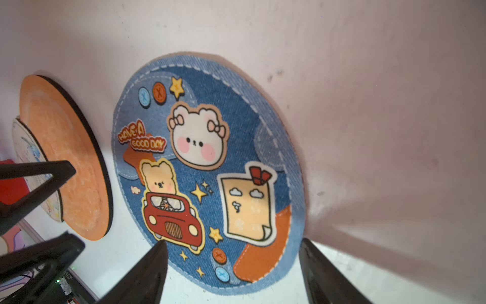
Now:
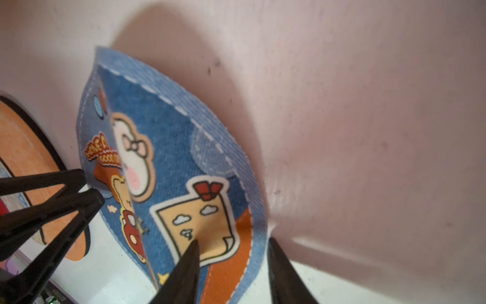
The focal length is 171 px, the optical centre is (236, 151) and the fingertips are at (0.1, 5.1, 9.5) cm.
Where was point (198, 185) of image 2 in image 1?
[253, 169]
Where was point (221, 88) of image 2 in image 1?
[280, 94]
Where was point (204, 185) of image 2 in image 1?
[257, 170]
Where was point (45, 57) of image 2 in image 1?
[101, 46]
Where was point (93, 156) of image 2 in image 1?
[125, 140]
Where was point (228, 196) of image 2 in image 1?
[274, 187]
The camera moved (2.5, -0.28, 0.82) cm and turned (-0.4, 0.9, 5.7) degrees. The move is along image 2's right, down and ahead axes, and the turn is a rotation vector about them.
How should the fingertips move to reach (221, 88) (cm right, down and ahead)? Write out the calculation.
Match in image 1: (280, 94)
Lens distortion: small
Corrected for the turn = (280, 94) rotated by (0.4, -0.9, -5.7) degrees = (271, 89)
Disparity in x = 271 - 221 = 50 px
Pixels from centre = 271 - 236 = 35 px
Depth = (focal length × move right - pixels from centre × move ahead) / disparity = (171 × 2.5 - 35 × 0.82) / 50 = (427.5 - 28.7) / 50 = 398.8 / 50 = 8.0 cm
Right of the camera = (x - centre x) × depth / focal length = (221 - 236) × 8.0 / 171 = -0.7 cm
Down from the camera = (y - centre y) × depth / focal length = (88 - 151) × 8.0 / 171 = -2.9 cm
From the fingertips = (right, down, depth) - fingertips = (-0.7, -2.9, 8.0) - (0.1, 5.1, 9.5) = (-0.8, -8.0, -1.5) cm
Would closing now pinch that exact spot? no
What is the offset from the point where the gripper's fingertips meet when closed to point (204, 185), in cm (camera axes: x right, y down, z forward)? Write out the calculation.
Match in image 1: (257, 170)
Lens distortion: small
Corrected for the turn = (257, 170) rotated by (0.4, -0.9, -5.7) degrees = (256, 167)
Disparity in x = 256 - 204 = 52 px
Pixels from centre = 256 - 236 = 20 px
Depth = (focal length × move right - pixels from centre × move ahead) / disparity = (171 × 2.5 - 20 × 0.82) / 52 = (427.5 - 16.4) / 52 = 411.1 / 52 = 7.9 cm
Right of the camera ≈ -1.5 cm
Down from the camera ≈ 1.4 cm
From the fingertips = (right, down, depth) - fingertips = (-1.5, 1.4, 7.9) - (0.1, 5.1, 9.5) = (-1.6, -3.7, -1.6) cm
Would closing now pinch that exact spot? no
